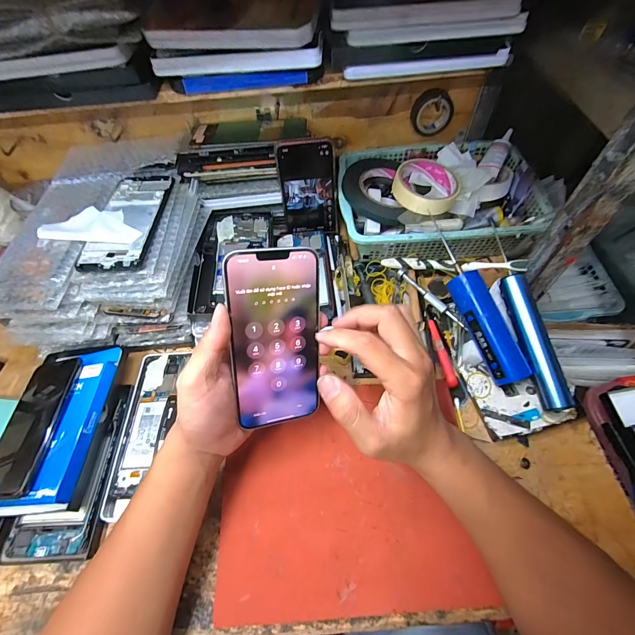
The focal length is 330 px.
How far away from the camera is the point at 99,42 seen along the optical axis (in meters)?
0.326

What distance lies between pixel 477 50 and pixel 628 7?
124mm

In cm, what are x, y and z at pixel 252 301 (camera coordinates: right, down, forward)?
(-5.2, -1.3, 26.4)

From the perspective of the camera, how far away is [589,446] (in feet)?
1.125

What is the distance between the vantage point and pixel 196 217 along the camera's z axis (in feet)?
1.442

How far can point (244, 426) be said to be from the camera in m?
0.296

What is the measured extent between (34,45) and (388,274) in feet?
1.466

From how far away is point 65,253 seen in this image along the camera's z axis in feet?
1.199

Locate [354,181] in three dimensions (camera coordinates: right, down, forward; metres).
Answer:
(0.052, -0.191, 0.463)

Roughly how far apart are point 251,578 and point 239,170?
0.463 metres

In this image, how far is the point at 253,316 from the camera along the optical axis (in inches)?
10.58

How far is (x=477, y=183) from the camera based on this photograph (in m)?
0.459

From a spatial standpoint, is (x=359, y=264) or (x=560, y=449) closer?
(x=560, y=449)

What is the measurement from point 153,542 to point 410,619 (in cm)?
22.4

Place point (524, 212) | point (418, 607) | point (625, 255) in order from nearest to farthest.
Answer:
point (418, 607), point (524, 212), point (625, 255)

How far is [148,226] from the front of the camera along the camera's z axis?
37.2cm

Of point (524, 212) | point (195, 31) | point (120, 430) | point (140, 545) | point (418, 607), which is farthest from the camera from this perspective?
point (524, 212)

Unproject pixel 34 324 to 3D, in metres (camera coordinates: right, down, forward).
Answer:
(-0.322, 0.008, 0.377)

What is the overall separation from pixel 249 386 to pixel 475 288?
0.910 feet

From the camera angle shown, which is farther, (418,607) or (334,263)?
(334,263)

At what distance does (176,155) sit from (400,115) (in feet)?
1.027

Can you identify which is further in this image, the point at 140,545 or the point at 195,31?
the point at 195,31

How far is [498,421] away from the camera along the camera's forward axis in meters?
0.362
